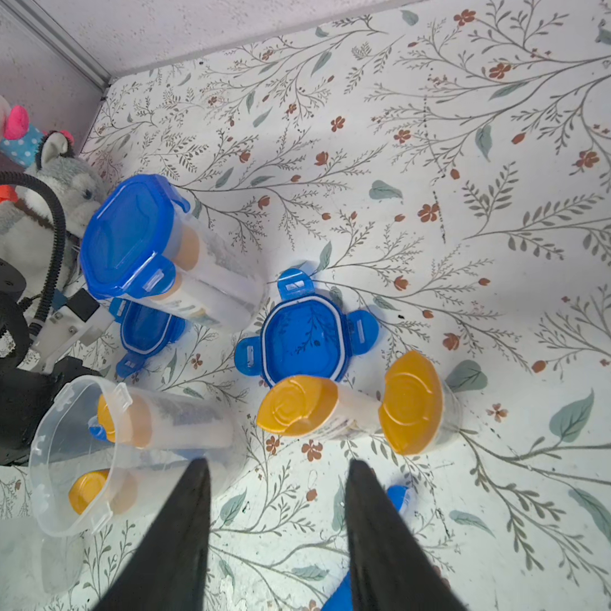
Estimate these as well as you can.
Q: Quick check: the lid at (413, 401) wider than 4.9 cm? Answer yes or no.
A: no
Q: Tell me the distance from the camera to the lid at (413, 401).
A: About 16.1 cm.
